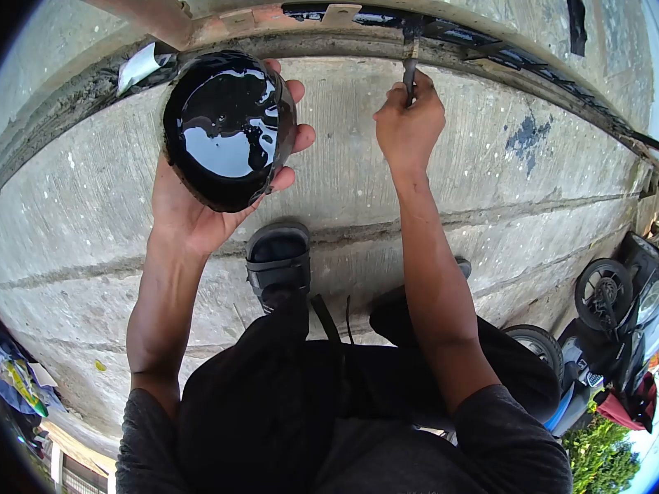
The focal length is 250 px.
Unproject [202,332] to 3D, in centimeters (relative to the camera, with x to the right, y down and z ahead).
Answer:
(-33.0, 22.1, 56.9)

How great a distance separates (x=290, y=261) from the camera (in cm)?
42.0

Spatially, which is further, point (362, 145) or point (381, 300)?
point (381, 300)

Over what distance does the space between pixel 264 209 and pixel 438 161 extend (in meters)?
0.31

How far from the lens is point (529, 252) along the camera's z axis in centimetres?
66.4

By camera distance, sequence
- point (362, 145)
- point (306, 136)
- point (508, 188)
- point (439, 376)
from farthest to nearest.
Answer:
point (508, 188), point (362, 145), point (439, 376), point (306, 136)

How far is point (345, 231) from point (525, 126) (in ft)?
1.51

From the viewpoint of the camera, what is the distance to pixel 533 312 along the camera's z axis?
98.4 cm

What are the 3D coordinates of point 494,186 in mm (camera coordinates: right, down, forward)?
(364, -133, 467)

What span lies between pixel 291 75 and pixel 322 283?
397 millimetres

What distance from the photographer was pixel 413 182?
0.24 meters

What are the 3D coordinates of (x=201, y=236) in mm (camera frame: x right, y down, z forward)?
(-96, -7, 172)

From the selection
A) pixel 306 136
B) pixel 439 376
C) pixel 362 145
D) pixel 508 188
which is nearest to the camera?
pixel 306 136

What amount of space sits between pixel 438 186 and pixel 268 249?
33.0 cm

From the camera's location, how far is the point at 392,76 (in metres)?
0.30

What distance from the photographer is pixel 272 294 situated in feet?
1.31

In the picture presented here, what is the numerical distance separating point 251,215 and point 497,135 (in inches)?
19.33

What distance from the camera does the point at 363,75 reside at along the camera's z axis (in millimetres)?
298

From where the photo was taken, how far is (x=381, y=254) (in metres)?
0.52

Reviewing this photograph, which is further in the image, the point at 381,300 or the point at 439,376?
the point at 381,300

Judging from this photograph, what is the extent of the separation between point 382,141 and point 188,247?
0.695 feet

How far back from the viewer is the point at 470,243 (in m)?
0.56
